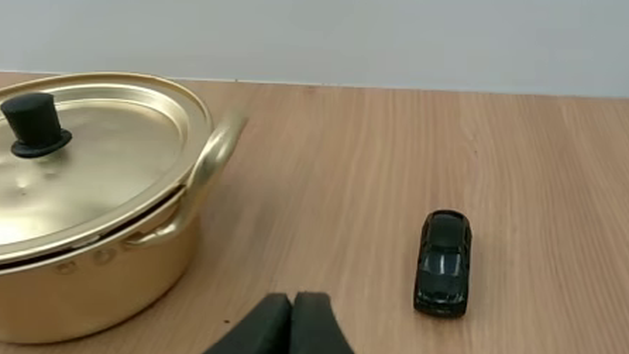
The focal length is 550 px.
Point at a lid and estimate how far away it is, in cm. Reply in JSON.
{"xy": [89, 148], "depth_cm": 27.6}
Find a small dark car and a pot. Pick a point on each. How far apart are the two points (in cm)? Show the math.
Small dark car: pixel (446, 239), depth ≈ 29.6 cm
Pot: pixel (48, 229), depth ≈ 23.4 cm
Gap across the image ≈ 18.1 cm
Depth gap = 29.6 − 23.4 = 6.2 cm
Straight-line distance = √(gap across the image² + depth gap²) = √(18.1² + 6.2²) = 19.1 cm
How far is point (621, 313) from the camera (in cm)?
27.7
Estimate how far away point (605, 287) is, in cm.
29.2
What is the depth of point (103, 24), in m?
0.493
